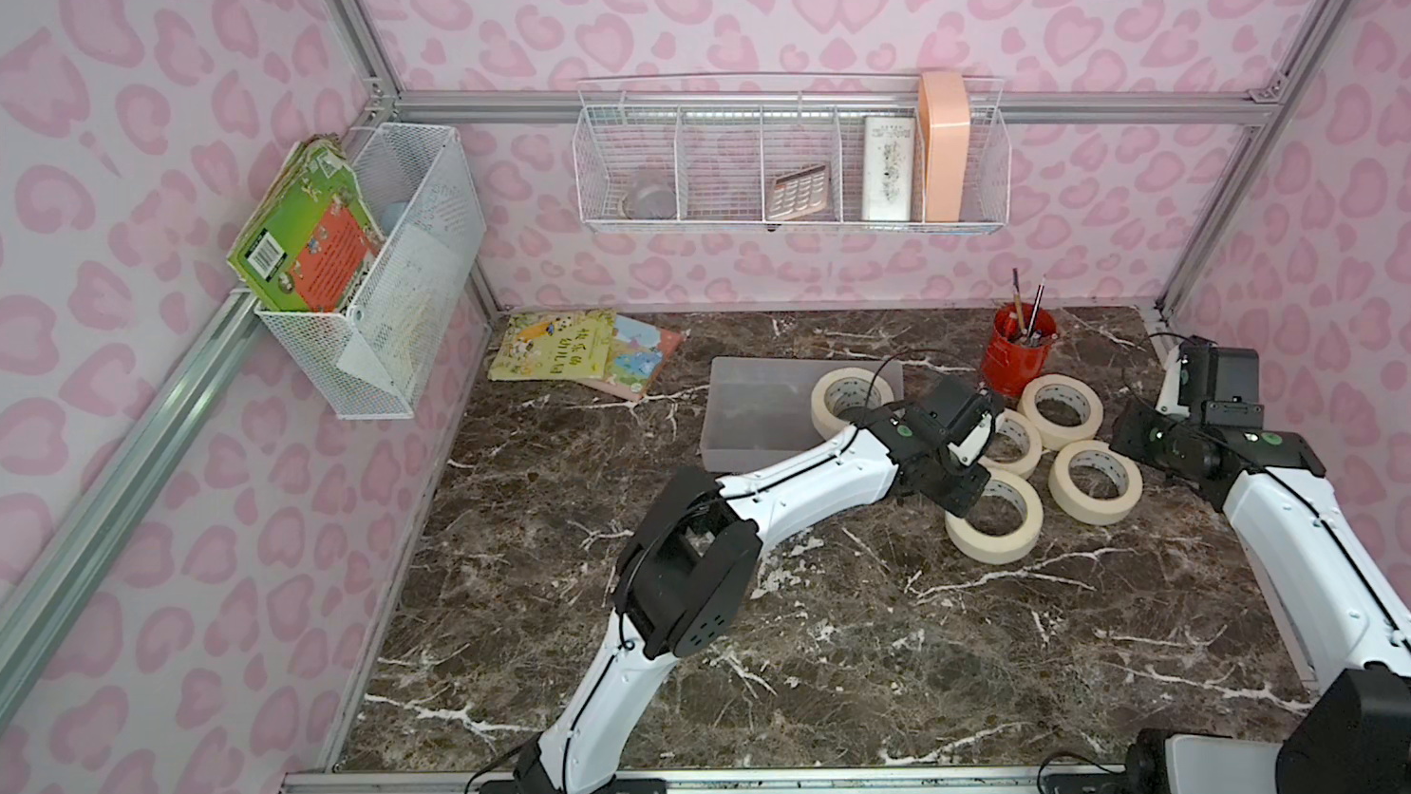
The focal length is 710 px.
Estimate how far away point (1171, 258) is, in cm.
120.4
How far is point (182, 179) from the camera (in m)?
0.673
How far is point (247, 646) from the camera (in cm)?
73.8
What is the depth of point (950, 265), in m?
1.214
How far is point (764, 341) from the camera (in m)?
1.189
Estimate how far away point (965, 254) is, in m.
1.192
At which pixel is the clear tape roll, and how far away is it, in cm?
(650, 193), 95.1 cm
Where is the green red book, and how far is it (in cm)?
(307, 240), 73.2 cm
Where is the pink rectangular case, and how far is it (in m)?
(944, 98), 0.831 m
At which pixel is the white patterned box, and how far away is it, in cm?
(887, 142), 93.9 cm
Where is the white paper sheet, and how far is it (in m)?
(408, 270), 0.878 m
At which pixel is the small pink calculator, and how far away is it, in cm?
(793, 193), 96.8 cm
